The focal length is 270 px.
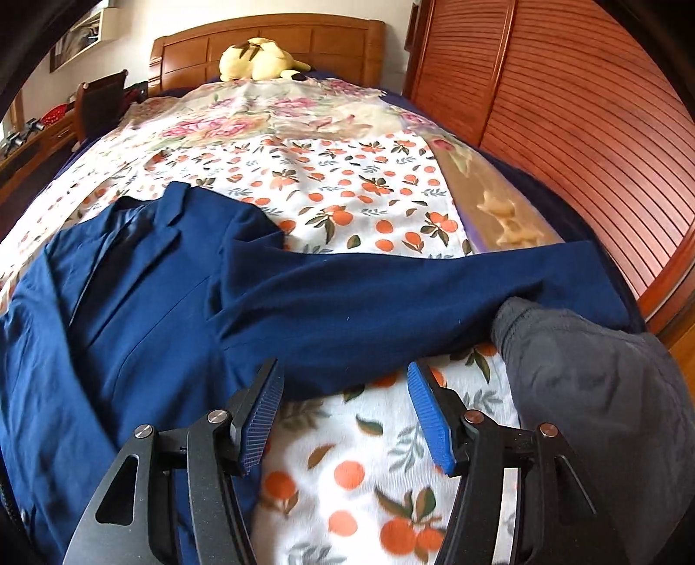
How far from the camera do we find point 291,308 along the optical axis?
0.644 ft

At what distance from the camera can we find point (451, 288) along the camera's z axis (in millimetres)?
213

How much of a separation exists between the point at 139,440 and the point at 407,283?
20.8 centimetres

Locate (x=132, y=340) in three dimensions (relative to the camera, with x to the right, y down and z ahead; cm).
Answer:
(-18.9, 3.7, 17.5)

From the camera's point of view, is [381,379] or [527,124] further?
[527,124]

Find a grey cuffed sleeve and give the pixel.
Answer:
(587, 373)

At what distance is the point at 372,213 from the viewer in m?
0.314

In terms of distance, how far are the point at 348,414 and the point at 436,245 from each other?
20.9cm

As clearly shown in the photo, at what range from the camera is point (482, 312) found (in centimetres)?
19.0

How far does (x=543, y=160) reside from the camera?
0.439 meters

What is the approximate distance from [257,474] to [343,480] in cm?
5.4

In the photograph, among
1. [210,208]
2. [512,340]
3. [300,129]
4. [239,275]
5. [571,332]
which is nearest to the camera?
[571,332]

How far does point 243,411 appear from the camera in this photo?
77 millimetres

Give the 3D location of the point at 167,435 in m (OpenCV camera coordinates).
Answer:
(-0.060, 0.045, 0.064)

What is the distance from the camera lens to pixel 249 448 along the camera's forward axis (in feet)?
0.224

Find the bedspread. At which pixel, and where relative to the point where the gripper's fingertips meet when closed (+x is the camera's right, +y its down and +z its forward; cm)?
[356,469], offset (0.4, 7.2, 1.6)

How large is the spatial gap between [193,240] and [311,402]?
0.686ft

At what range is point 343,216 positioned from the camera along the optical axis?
300 mm

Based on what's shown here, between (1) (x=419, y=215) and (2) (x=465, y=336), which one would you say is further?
(1) (x=419, y=215)
